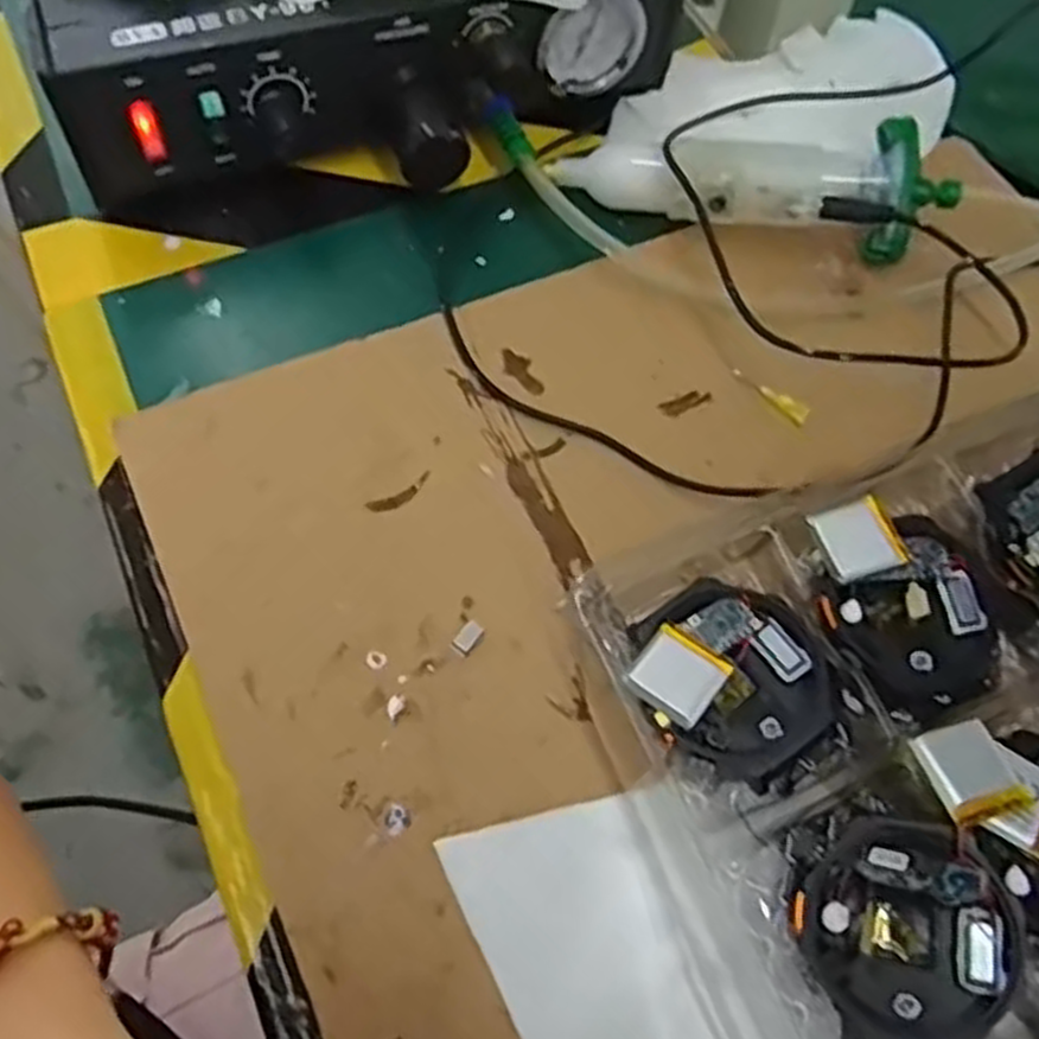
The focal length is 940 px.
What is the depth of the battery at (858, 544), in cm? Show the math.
Opposite edges: (822, 553), (895, 527)
Real size: about 2.2 cm
Size in the image = sqrt((895 - 822)^2 + (553 - 527)^2) = 77 px
Distance = focal length * real size / size in the image = 940 * 2.2 / 77 = 26.9 cm
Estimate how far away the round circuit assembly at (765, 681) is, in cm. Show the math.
Opposite edges: (673, 596), (796, 766)
Real size: about 5.5 cm
Size in the image = sqrt((796 - 673)^2 + (766 - 596)^2) = 210 px
Distance = focal length * real size / size in the image = 940 * 5.5 / 210 = 24.6 cm
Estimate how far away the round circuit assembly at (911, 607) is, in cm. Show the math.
Opposite edges: (826, 567), (947, 714)
Real size: about 5.3 cm
Size in the image = sqrt((947 - 826)^2 + (714 - 567)^2) = 190 px
Distance = focal length * real size / size in the image = 940 * 5.3 / 190 = 26.2 cm
